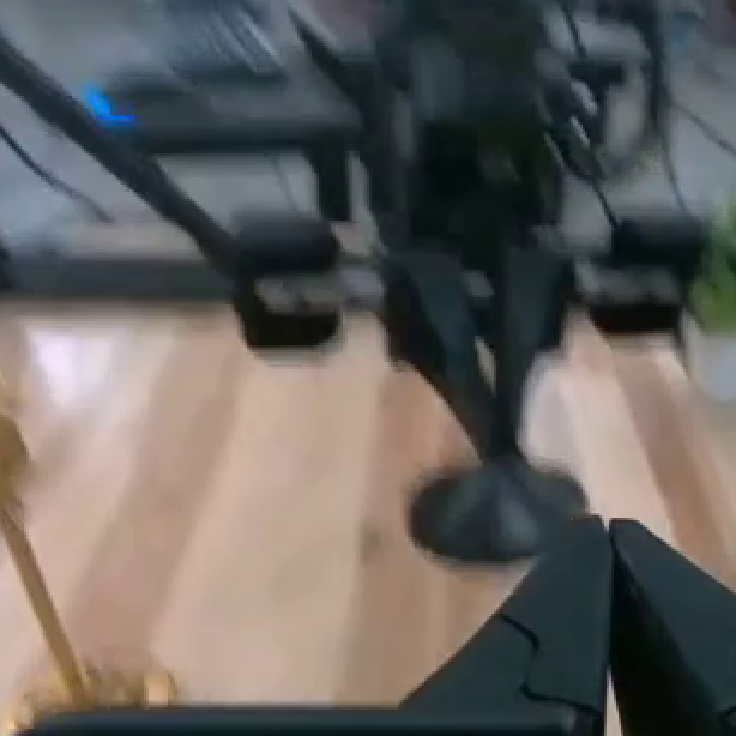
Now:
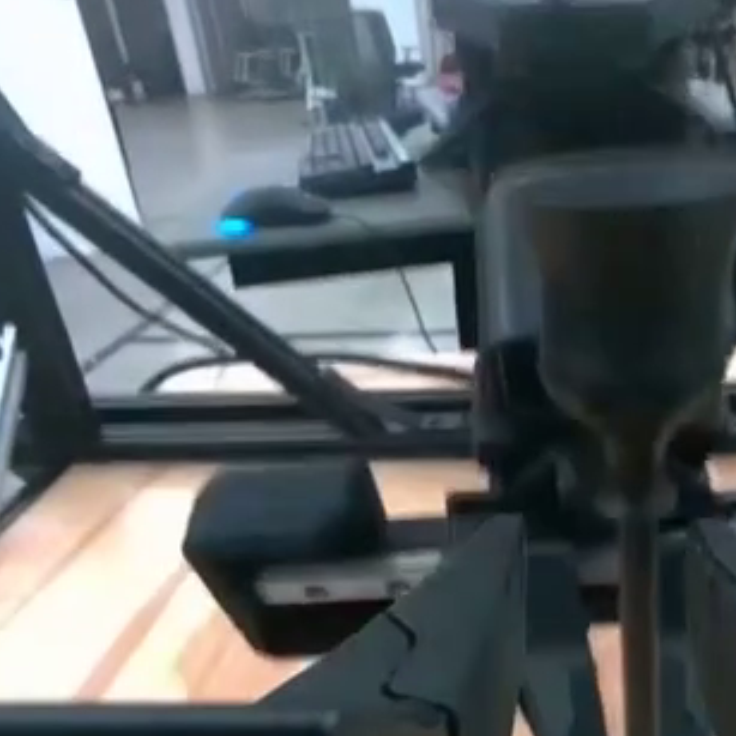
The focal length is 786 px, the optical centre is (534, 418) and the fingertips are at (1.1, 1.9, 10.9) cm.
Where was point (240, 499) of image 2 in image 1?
[258, 220]
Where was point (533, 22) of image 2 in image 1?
out of view
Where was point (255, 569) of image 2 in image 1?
[255, 279]
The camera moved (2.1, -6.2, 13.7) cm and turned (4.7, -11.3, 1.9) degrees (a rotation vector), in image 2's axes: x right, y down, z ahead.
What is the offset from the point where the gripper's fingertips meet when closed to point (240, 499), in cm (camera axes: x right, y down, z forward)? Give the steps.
Same point in image 1: (258, 220)
Lens distortion: small
With the camera's turn undone = (258, 220) rotated by (-4.7, 11.3, -1.9) degrees = (421, 301)
Parallax in y = 301 - 499 = -198 px
Pixels from centre = 301 - 418 = -117 px
Depth = (focal length * move down - pixels from centre * move ahead) / parallax = (786 * (-6.2) - (-117) * 13.7) / (-198) = (-4873.2 - (-1602.9)) / (-198) = -3270.3 / (-198) = 16.5 cm
Right of the camera = (x - centre x) * depth / focal length = (240 - 534) * 16.5 / 786 = -6.2 cm
Down from the camera = (y - centre y) * depth / focal length = (499 - 418) * 16.5 / 786 = 1.7 cm
From the fingertips = (right, down, depth) - fingertips = (-6.2, 1.7, 16.5) - (1.1, 1.9, 10.9) = (-7.3, -0.2, 5.6) cm
Would the fingertips close on that exact spot? no
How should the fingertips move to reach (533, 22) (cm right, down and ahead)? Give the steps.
Same point in image 1: out of view, so can't triangulate
Estimated depth: about 16.4 cm
Right of the camera = (x - centre x) * depth / focal length = (533 - 534) * 16.4 / 786 = 0.0 cm
Down from the camera = (y - centre y) * depth / focal length = (22 - 418) * 16.4 / 786 = -8.3 cm
From the fingertips = (right, down, depth) - fingertips = (0.0, -8.3, 16.4) - (1.1, 1.9, 10.9) = (-1.1, -10.2, 5.5) cm
Would the fingertips close on that exact spot? no
